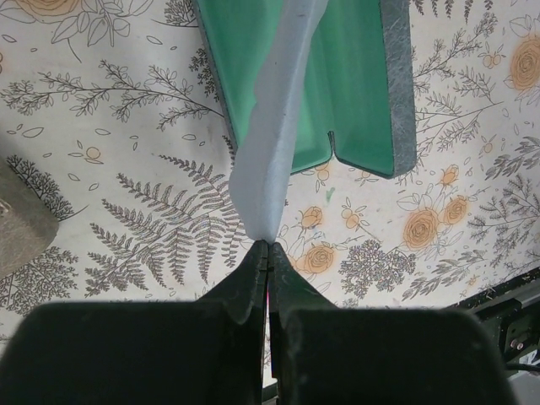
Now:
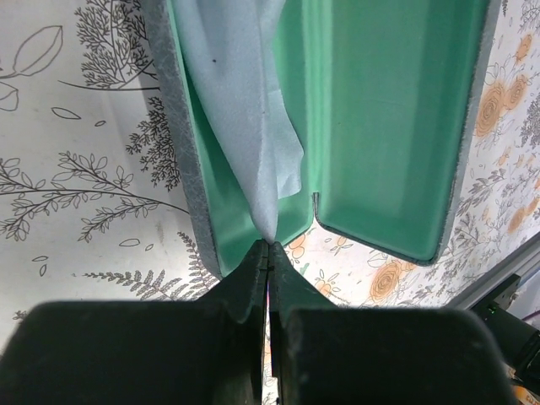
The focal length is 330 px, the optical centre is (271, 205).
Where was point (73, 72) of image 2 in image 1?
[160, 14]
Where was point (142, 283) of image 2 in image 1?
[196, 171]
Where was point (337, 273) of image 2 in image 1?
[365, 206]
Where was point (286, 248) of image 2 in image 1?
[312, 168]
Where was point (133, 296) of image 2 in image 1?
[190, 181]
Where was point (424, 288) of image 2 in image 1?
[472, 251]
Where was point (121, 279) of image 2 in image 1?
[182, 165]
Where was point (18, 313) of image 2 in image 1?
[119, 174]
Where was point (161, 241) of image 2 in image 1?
[210, 140]
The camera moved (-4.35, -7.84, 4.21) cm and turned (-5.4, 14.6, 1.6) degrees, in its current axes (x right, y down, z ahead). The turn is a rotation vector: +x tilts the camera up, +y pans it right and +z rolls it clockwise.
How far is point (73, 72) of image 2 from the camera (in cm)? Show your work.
Match in image 1: (160, 14)
Lens distortion: small
With the camera's turn undone = (160, 14) rotated by (5.4, -14.6, -1.6) degrees = (36, -56)
Disparity in y = -56 − 72 = -128 px
Pixels from centre = -56 − 205 = -261 px
Depth = (focal length × move down − pixels from centre × move ahead) / disparity = (330 × (-7.84) − (-261) × 4.21) / (-128) = (-2587.2 − (-1098.81)) / (-128) = -1488.39 / (-128) = 11.6 cm
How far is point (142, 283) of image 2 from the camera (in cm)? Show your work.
Match in image 1: (196, 171)
Lens distortion: small
With the camera's turn undone = (196, 171) rotated by (5.4, -14.6, -1.6) degrees = (96, 138)
Disparity in y = 138 − 283 = -145 px
Pixels from centre = 138 − 205 = -67 px
Depth = (focal length × move down − pixels from centre × move ahead) / disparity = (330 × (-7.84) − (-67) × 4.21) / (-145) = (-2587.2 − (-282.07)) / (-145) = -2305.13 / (-145) = 15.9 cm
